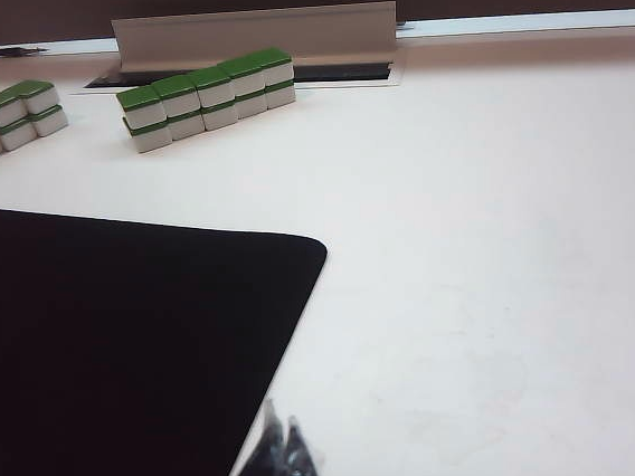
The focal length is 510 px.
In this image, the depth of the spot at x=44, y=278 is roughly 13.1 in.
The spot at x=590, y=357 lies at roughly 9.3 in from the camera.
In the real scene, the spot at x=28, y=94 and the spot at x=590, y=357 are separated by 20.8 in, point to point.
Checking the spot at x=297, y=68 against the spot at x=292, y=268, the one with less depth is the spot at x=292, y=268.
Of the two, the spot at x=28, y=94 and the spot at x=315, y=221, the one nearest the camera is the spot at x=315, y=221.
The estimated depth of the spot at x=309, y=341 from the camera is 10.5 in.
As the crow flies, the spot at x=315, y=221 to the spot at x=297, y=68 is 12.6 in.
